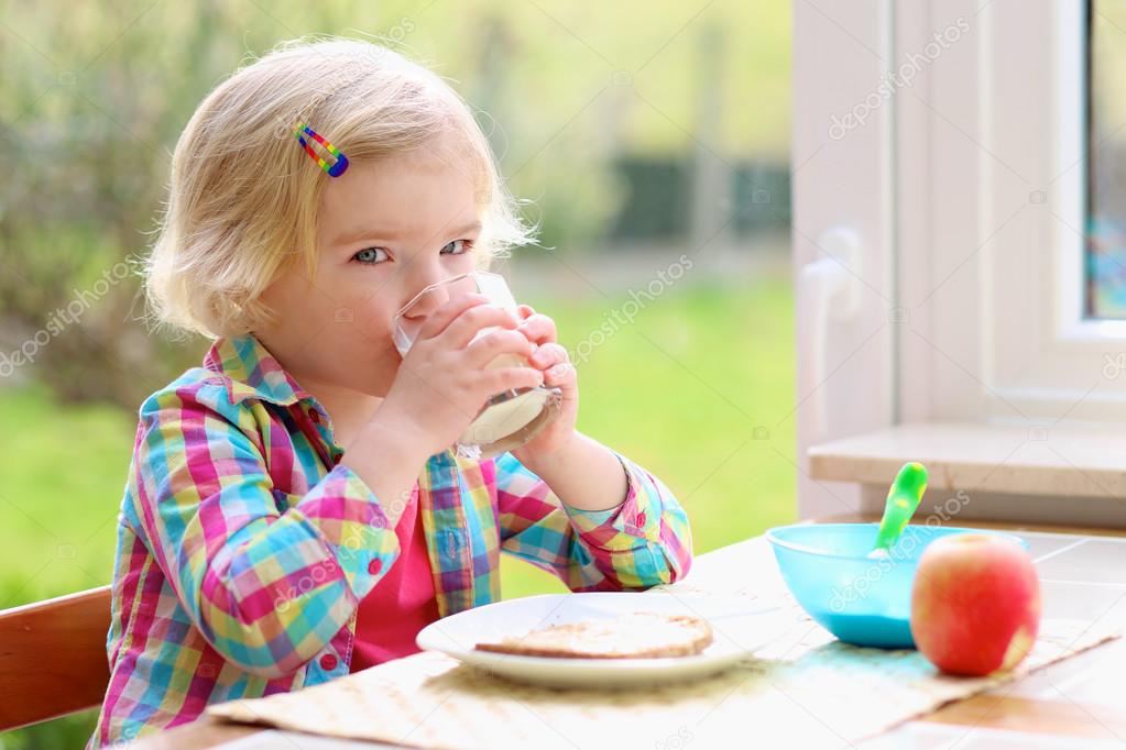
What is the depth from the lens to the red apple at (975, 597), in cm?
179.9
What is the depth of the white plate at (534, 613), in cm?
187.6
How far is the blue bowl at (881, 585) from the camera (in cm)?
185.4
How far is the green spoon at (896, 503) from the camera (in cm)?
191.2
